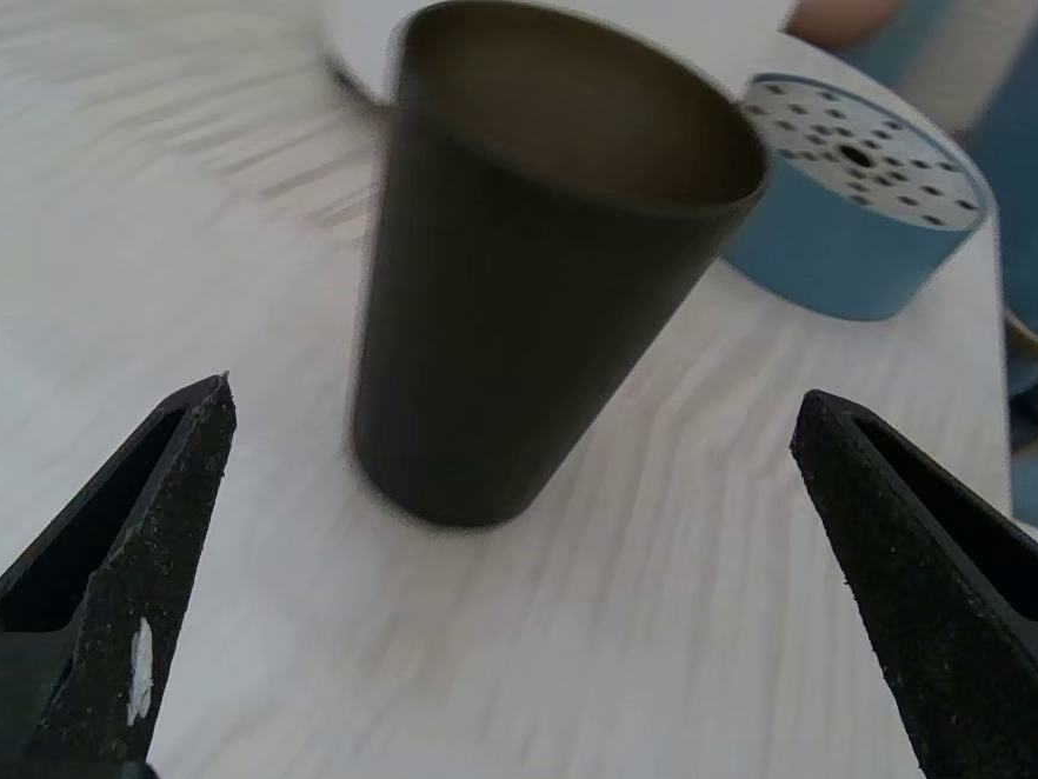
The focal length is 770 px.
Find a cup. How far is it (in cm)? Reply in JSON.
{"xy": [533, 254], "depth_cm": 15.0}
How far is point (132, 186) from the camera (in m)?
0.289
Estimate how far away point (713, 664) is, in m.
0.214
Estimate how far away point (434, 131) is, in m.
0.141
